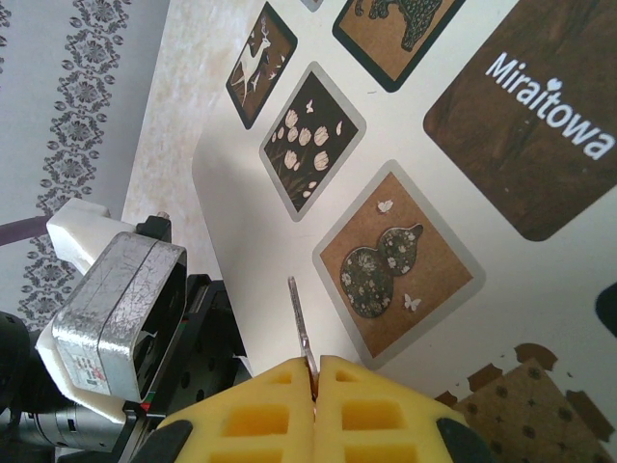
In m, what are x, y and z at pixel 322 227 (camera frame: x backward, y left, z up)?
(-0.108, -0.004, 0.002)

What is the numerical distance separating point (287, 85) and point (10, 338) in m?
0.158

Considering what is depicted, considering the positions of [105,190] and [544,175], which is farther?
[105,190]

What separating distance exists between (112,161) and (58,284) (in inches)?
8.83

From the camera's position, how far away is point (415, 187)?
8.7 cm

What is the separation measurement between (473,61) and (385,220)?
3.9cm

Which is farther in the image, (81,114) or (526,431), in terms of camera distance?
(81,114)

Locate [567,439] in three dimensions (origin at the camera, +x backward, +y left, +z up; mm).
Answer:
(-62, -43, -34)

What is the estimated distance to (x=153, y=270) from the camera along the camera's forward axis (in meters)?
0.118

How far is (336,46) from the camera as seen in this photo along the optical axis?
113 millimetres

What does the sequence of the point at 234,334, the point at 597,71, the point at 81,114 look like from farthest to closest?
the point at 81,114 → the point at 234,334 → the point at 597,71

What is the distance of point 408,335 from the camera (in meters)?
0.085

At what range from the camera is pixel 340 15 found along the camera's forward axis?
0.112 metres

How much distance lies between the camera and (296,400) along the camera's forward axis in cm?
7.0

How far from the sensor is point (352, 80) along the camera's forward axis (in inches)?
4.18

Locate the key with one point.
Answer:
(300, 318)

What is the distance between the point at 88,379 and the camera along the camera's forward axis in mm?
113

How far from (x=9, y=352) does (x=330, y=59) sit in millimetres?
173
